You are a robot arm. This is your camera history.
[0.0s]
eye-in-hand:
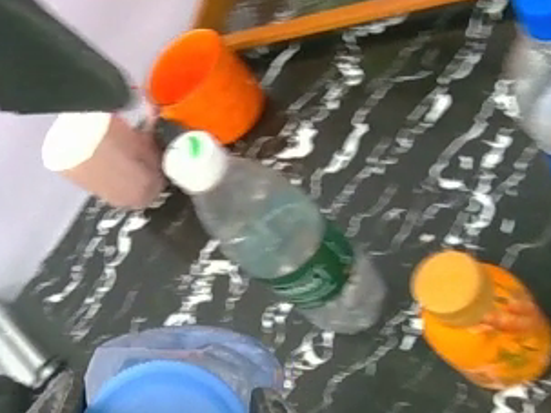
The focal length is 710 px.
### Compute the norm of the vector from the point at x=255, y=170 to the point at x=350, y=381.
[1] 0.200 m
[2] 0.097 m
1

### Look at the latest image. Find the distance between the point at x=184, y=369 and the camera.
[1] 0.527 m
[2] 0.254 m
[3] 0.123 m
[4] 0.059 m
3

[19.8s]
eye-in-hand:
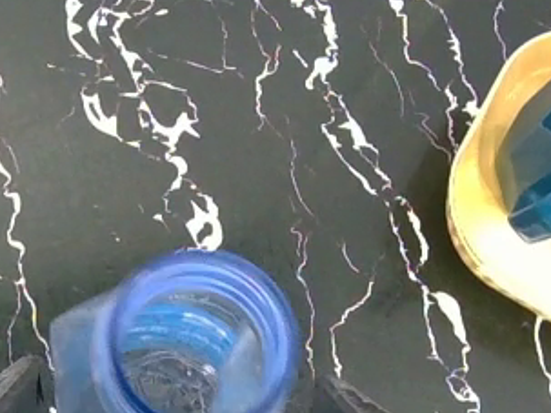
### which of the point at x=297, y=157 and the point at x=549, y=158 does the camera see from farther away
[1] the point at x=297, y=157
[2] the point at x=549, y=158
1

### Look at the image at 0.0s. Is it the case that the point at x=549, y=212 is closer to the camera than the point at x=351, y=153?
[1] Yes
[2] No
1

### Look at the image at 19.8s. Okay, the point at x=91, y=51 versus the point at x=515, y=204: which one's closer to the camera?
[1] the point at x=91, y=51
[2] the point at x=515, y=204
2

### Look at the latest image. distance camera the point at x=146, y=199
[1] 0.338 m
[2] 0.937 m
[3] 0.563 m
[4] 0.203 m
1

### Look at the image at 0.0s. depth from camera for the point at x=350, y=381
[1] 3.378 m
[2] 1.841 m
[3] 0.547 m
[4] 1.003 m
3

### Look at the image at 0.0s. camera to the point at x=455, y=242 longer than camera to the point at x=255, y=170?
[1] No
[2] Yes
2

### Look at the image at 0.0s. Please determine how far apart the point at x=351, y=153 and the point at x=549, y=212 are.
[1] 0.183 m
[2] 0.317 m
1

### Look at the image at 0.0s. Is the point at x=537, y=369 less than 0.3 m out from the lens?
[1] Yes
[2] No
2

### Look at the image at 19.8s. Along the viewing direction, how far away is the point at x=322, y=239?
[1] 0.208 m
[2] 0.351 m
2

